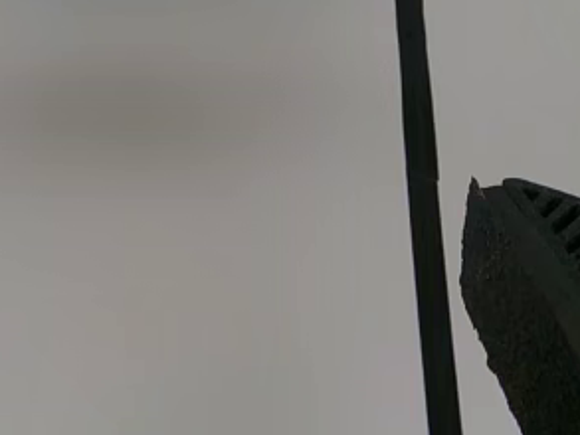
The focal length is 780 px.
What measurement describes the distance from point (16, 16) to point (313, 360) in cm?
29.5

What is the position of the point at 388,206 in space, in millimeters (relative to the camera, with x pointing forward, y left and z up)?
(469, -59, 7)

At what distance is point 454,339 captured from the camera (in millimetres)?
443

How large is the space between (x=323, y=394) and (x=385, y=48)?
0.224m

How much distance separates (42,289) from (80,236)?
0.037 metres

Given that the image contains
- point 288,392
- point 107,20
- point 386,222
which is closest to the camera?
point 288,392

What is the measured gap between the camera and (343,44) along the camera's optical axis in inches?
19.93

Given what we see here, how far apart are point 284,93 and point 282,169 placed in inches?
2.04

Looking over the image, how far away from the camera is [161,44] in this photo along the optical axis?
1.638 feet

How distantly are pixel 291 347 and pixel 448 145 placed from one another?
159 millimetres

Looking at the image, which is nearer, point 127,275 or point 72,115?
point 127,275

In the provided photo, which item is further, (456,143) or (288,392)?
(456,143)

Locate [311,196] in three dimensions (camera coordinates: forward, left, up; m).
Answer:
(0.469, -0.013, 0.013)

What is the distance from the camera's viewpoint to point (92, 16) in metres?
0.504

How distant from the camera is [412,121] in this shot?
0.489 metres

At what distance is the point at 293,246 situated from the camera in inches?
18.01

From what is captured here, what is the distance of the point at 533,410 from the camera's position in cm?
9.3

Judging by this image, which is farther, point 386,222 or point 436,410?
point 386,222

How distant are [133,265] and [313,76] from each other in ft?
0.545

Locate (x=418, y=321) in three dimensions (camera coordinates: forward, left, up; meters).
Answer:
(0.447, -0.072, -0.058)

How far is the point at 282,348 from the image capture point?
1.433 ft

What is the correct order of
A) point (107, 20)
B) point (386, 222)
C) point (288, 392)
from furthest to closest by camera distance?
point (107, 20), point (386, 222), point (288, 392)

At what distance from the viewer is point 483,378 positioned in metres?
0.437
